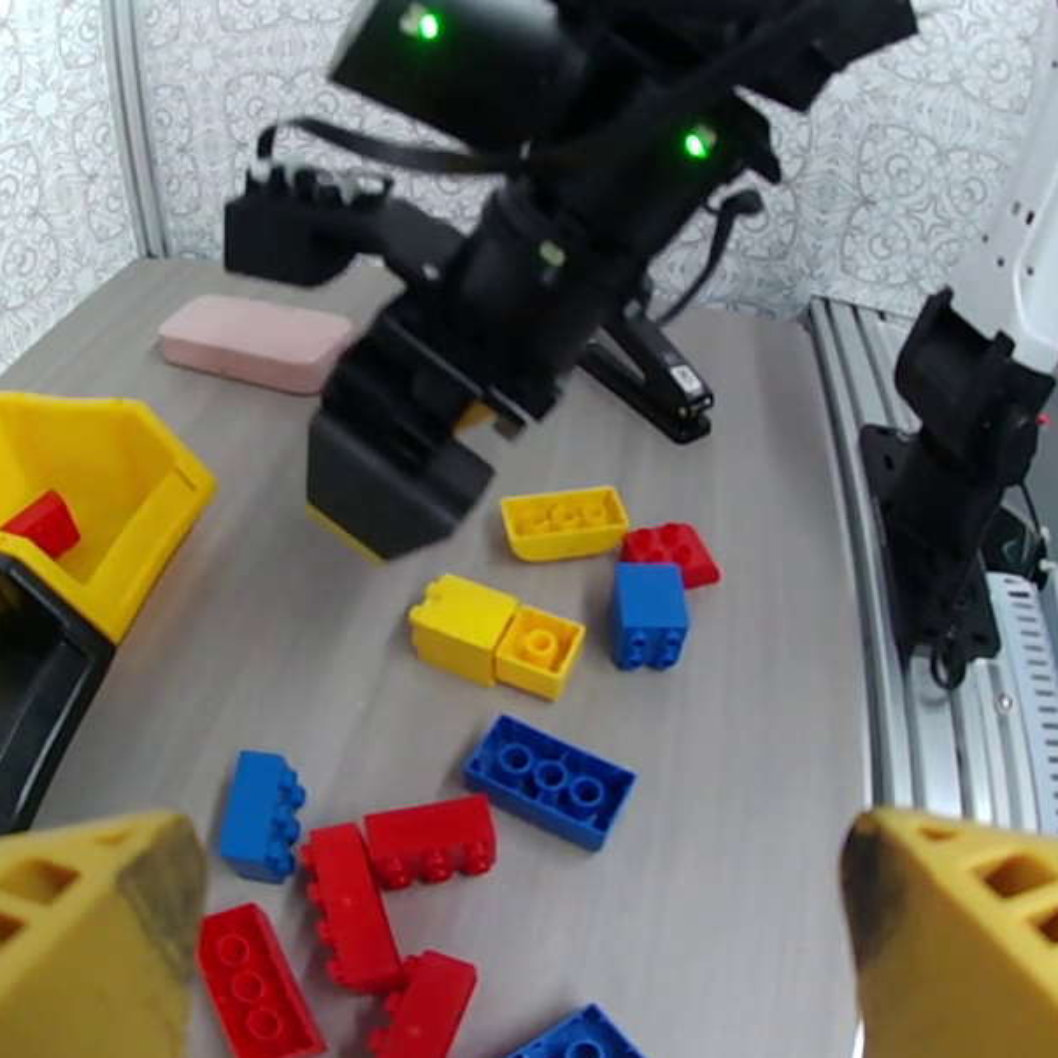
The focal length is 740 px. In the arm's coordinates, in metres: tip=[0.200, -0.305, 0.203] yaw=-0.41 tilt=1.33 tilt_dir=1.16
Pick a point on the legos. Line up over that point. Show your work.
Legos: pixel (546, 779)
Going straight down, the gripper lands at: (512, 1034)
Offset right in the picture ≈ 0.015 m
Offset up in the picture ≈ 0.109 m
Picture right, in the arm's axes = (cos(yaw), sin(yaw)) = (cos(-0.41), sin(-0.41)) = (0.917, -0.399)
Picture up, in the arm's axes = (-sin(yaw), cos(yaw)) = (0.399, 0.917)
Move = offset right · picture right + offset up · picture up = 0.015 · (0.917, -0.399) + 0.109 · (0.399, 0.917) = (0.057, 0.094) m
New position = tip + move = (0.200, -0.305) + (0.057, 0.094) = (0.257, -0.211) m
Distance to move = √(0.057² + 0.094²) = 0.110 m
Lined up before moving (within 0.02 m)? 0.110 ≥ 0.02, so no
